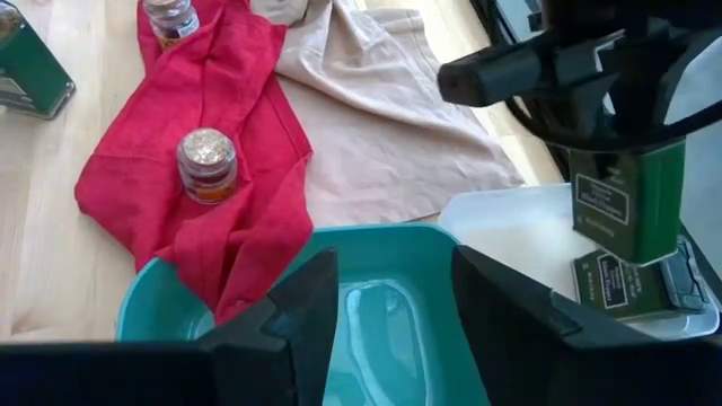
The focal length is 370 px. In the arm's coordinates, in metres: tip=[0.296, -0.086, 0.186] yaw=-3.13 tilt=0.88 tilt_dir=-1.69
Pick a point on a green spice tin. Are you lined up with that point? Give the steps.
Green spice tin: pixel (628, 196)
Spot straight below the gripper: (334, 348)
Error right in the image ≈ 0.163 m
Error up in the image ≈ 0.072 m
Image right, in the arm's axes = (cos(yaw), sin(yaw)) = (cos(-3.13), sin(-3.13)) = (-1.000, -0.012)
Image up, in the arm's axes = (-sin(yaw), cos(yaw)) = (0.012, -1.000)
Move = error right × image right + error up × image up = 0.163 × (-1.000, -0.012) + 0.072 × (0.012, -1.000) = (-0.162, -0.074) m
Target = tip + move = (0.296, -0.086) + (-0.162, -0.074) = (0.134, -0.160) m
Length of the move = √((-0.162)² + (-0.074)²) = 0.178 m
Lined up (within 0.02 m)? 0.178 ≥ 0.02, so no
